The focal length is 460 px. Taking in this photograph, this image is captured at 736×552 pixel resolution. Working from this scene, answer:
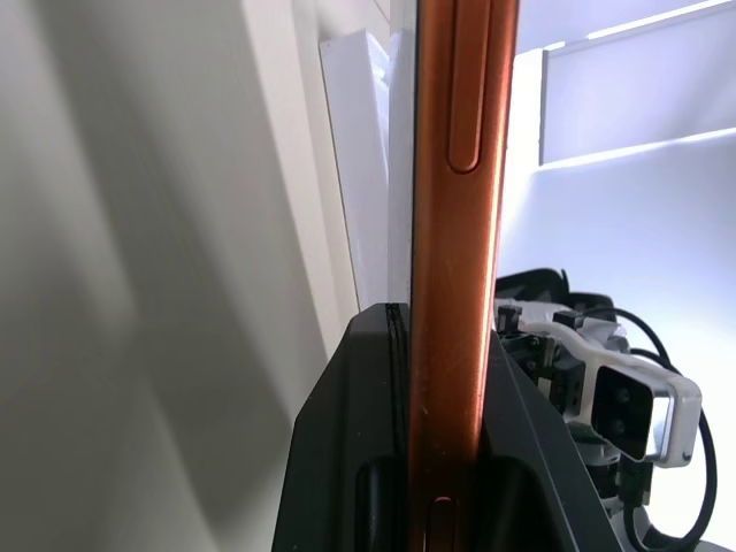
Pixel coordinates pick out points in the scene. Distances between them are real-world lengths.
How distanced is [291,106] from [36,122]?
0.114 meters

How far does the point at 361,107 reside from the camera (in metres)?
0.243

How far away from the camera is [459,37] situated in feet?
0.179

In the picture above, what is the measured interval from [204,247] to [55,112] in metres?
0.044

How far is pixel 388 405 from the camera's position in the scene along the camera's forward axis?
6.5 centimetres

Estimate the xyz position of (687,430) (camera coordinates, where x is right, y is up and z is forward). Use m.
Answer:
(0.158, -0.076, 0.220)

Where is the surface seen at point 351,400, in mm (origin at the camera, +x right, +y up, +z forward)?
(-3, -18, 66)

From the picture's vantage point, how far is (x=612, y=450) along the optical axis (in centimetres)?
26.4

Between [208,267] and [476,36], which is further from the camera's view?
[208,267]

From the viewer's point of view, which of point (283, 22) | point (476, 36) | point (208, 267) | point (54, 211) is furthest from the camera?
point (283, 22)

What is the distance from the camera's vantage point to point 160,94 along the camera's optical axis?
0.108 metres

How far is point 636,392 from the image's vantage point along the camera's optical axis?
0.739 ft

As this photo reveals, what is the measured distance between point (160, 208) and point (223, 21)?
0.249 ft

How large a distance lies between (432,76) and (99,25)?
3.14 inches

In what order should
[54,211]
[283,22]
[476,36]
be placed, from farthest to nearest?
[283,22] → [54,211] → [476,36]

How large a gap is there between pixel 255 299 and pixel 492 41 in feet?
0.332

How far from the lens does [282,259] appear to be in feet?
0.510

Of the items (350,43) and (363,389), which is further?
(350,43)

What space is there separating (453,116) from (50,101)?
74 mm

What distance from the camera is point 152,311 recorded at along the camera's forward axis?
0.313 ft

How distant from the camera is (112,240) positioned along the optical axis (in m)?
0.088

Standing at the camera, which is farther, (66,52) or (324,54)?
(324,54)

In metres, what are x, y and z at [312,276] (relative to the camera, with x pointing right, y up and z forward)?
(-0.022, 0.000, 0.177)
